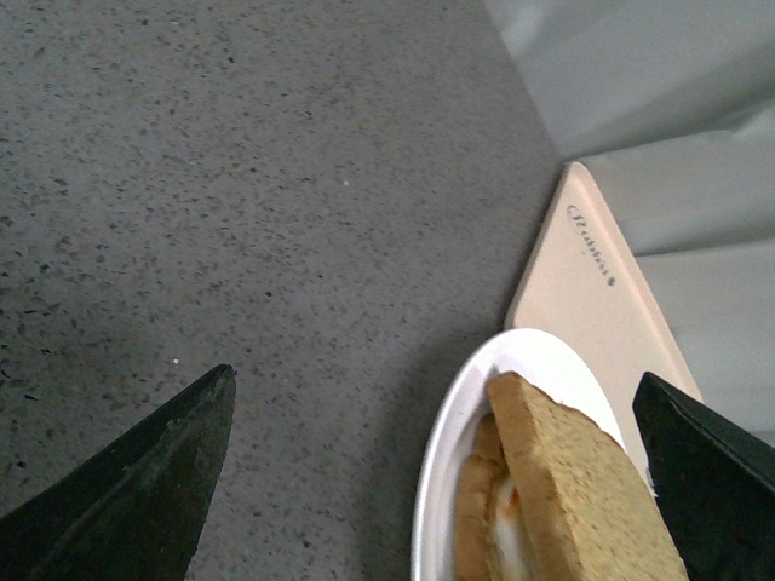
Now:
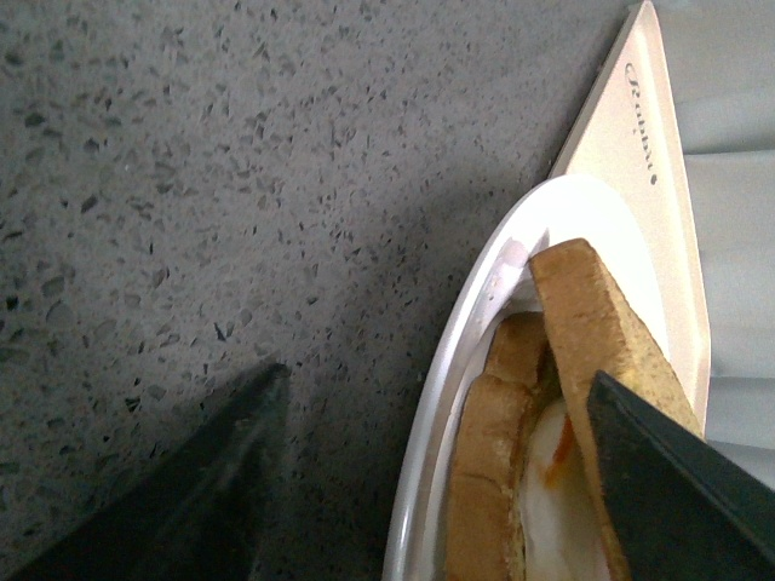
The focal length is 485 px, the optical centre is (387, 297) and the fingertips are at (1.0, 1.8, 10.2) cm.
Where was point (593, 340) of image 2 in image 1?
[519, 431]
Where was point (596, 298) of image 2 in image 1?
[518, 406]
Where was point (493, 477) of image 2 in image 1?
[476, 515]
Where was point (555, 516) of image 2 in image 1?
[512, 535]
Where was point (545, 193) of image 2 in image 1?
[494, 343]
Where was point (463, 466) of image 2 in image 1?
[460, 512]
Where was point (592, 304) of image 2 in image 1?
[517, 410]
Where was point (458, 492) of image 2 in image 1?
[458, 527]
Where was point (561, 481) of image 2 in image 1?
[514, 514]
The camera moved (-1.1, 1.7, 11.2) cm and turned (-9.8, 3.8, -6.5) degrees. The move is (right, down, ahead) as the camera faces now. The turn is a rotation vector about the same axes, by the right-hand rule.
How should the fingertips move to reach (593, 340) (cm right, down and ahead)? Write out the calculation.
Same point in image 1: (519, 431)
Lens distortion: small
Corrected for the turn = (519, 431) rotated by (9.8, -3.8, 6.5) degrees = (471, 355)
Shift in x = 471 − 593 = -122 px
Pixels from centre = 471 − 387 = 84 px
Depth = (focal length × move right − pixels from centre × move ahead) / shift = (485 × (-1.1) − 84 × 11.2) / (-122) = (-533.5 − 940.8) / (-122) = -1474.3 / (-122) = 12.1 cm
Right of the camera = (x − centre x) × depth / focal length = (593 − 387) × 12.1 / 485 = 5.1 cm
Down from the camera = (y − centre y) × depth / focal length = (340 − 297) × 12.1 / 485 = 1.1 cm
From the fingertips = (right, down, depth) − fingertips = (5.1, 1.1, 12.1) − (1.0, 1.8, 10.2) = (4.1, -0.7, 1.9) cm
Would closing now pinch that exact spot? no
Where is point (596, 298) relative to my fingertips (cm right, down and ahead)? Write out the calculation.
Same point in image 1: (518, 406)
Lens distortion: small
Corrected for the turn = (518, 406) rotated by (9.8, -3.8, 6.5) degrees = (473, 332)
Shift in x = 473 − 596 = -123 px
Pixels from centre = 473 − 387 = 86 px
Depth = (focal length × move right − pixels from centre × move ahead) / shift = (485 × (-1.1) − 86 × 11.2) / (-123) = (-533.5 − 963.2) / (-123) = -1496.7 / (-123) = 12.2 cm
Right of the camera = (x − centre x) × depth / focal length = (596 − 387) × 12.2 / 485 = 5.3 cm
Down from the camera = (y − centre y) × depth / focal length = (298 − 297) × 12.2 / 485 = 0.0 cm
From the fingertips = (right, down, depth) − fingertips = (5.3, 0.0, 12.2) − (1.0, 1.8, 10.2) = (4.3, -1.8, 2.0) cm
Would closing now pinch that exact spot? no
